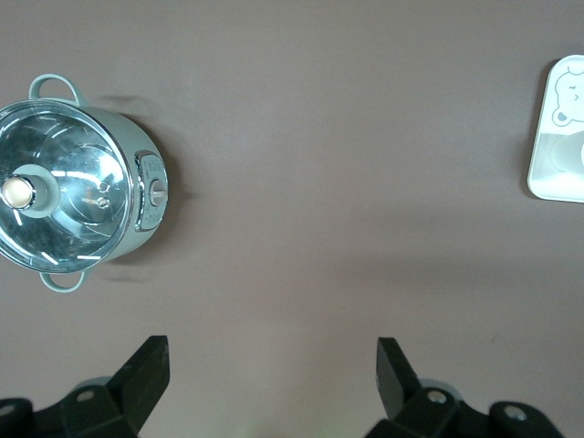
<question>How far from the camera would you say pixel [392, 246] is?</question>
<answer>The depth is 60.8 cm.</answer>
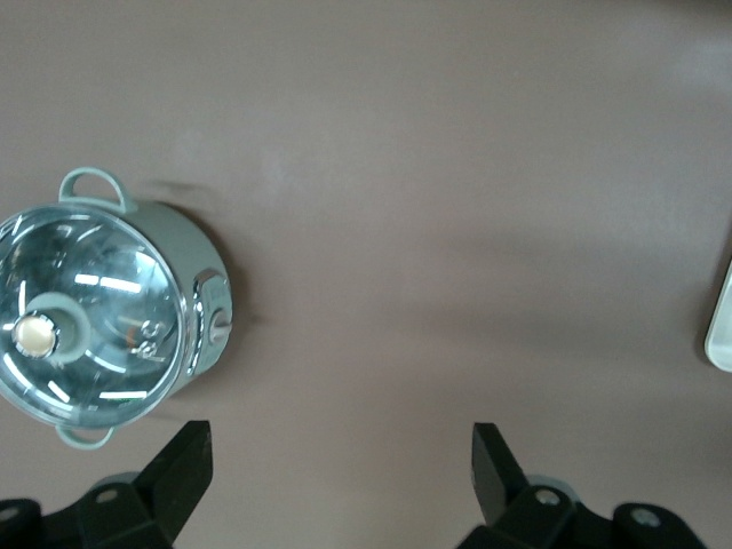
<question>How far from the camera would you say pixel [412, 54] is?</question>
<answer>The depth is 51.9 cm.</answer>
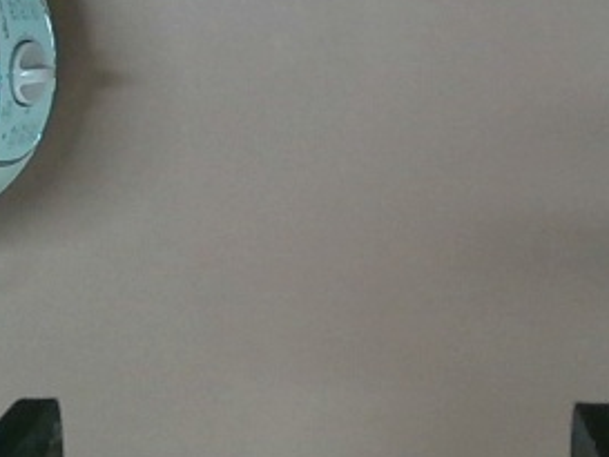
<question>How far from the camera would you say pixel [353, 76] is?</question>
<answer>The depth is 60.1 cm.</answer>
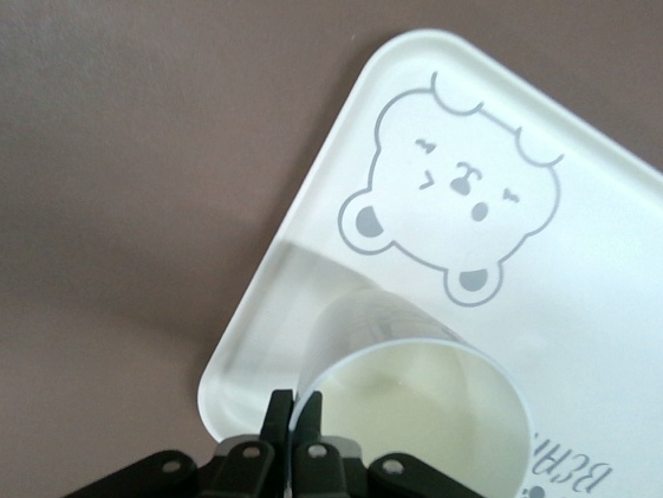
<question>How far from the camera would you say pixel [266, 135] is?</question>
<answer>The depth is 21.1 cm.</answer>
